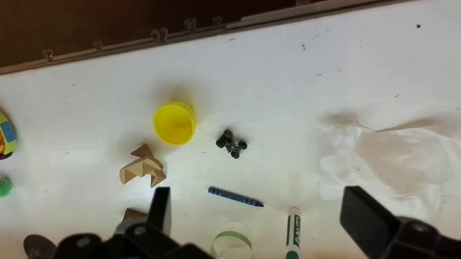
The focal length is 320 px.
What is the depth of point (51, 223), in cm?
65.2
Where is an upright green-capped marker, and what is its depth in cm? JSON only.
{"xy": [293, 233], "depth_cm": 42.4}
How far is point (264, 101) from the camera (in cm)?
41.8
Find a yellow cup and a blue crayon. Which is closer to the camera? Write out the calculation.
Yellow cup: at (174, 123), depth ≈ 43.7 cm
Blue crayon: at (235, 196), depth ≈ 49.4 cm
Compare the depths: 43.7 < 49.4
Closer: yellow cup
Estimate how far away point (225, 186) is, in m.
0.497
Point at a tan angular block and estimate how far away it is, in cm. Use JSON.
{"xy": [142, 168], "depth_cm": 46.5}
